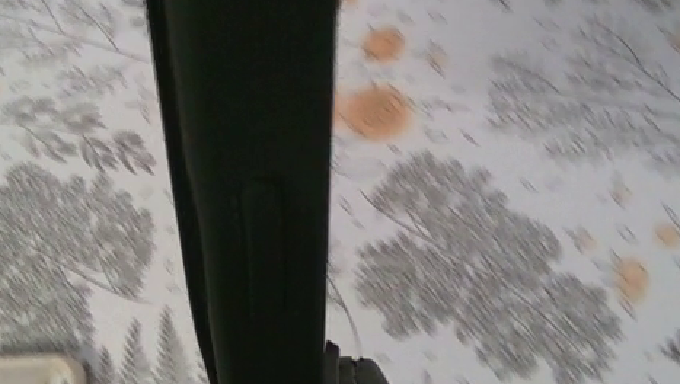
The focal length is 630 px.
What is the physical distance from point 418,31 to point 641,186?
13.2cm

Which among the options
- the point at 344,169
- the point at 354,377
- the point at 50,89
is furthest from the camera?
the point at 50,89

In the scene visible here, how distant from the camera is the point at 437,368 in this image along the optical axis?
29.1cm

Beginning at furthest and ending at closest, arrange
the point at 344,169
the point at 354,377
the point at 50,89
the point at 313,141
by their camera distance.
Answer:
the point at 50,89, the point at 344,169, the point at 354,377, the point at 313,141

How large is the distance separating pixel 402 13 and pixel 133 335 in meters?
0.218

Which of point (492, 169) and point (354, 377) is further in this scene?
point (492, 169)

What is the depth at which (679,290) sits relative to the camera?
28.5 cm

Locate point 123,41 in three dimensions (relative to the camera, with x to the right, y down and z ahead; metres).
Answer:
(-0.126, -0.087, 0.353)

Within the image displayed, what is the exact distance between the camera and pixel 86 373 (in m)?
0.312

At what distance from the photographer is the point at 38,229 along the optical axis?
1.094ft

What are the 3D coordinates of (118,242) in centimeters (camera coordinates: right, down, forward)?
(-11.8, 2.7, 32.6)

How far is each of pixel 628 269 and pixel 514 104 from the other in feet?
0.306

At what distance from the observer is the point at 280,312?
0.065 m

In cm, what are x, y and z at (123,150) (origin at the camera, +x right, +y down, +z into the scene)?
(-12.0, -2.3, 33.7)

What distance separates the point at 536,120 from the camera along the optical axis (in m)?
0.311

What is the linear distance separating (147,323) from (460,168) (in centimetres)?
17.5

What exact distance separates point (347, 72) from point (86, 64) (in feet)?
0.502

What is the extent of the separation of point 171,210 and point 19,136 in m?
0.107

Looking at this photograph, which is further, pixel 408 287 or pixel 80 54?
pixel 80 54

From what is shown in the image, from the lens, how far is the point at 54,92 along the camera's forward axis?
352 millimetres

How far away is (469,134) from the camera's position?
31.4cm

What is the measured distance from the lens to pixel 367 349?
0.297 m

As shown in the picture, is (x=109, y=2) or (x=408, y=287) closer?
(x=408, y=287)
